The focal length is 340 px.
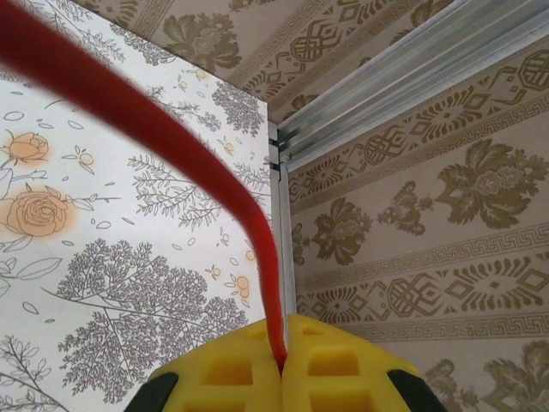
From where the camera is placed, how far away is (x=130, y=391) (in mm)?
188

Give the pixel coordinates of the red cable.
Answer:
(171, 129)

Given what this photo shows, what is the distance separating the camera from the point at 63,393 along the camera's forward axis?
0.168 m

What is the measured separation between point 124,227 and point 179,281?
1.98 inches

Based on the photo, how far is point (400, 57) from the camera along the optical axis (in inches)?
11.20

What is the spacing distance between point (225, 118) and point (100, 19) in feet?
0.388

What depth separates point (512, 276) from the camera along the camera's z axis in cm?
21.7

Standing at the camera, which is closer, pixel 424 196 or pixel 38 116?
pixel 38 116

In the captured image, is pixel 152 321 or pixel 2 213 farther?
pixel 152 321

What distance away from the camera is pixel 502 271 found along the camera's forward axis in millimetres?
222

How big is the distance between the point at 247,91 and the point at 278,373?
1.015ft

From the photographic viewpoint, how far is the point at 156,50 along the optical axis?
274 mm

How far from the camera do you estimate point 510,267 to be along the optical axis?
8.62 inches

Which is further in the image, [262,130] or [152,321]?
[262,130]

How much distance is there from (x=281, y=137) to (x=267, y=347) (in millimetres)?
320

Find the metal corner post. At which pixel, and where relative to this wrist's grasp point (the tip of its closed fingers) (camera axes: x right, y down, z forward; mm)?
(283, 215), offset (6, -25, 271)

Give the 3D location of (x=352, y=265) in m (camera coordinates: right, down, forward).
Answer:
(0.070, 0.056, 0.314)

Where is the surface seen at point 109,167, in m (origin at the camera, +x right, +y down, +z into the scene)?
(-0.110, -0.025, 0.219)

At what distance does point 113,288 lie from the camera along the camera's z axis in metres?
0.198
